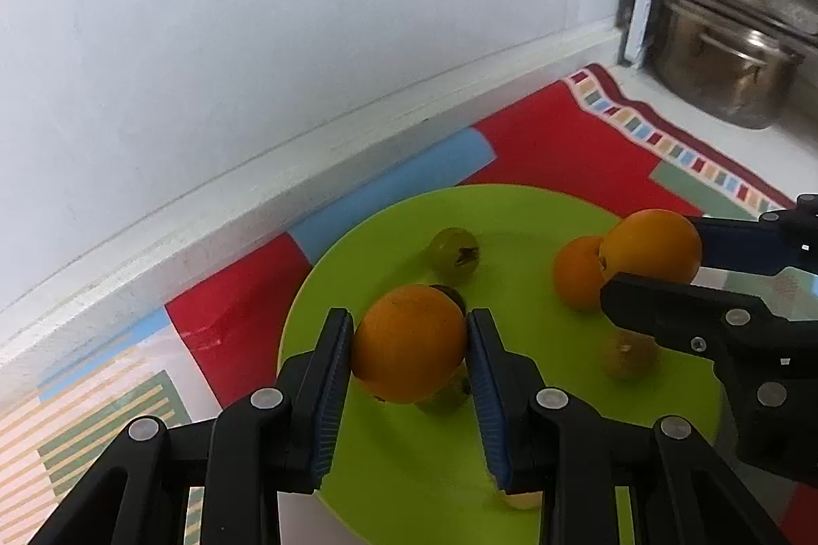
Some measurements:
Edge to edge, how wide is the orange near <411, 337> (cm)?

3.4 centimetres.

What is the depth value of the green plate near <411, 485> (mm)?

147 millimetres.

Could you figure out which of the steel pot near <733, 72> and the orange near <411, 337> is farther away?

The steel pot.

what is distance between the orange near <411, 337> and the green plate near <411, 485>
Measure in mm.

90 millimetres.

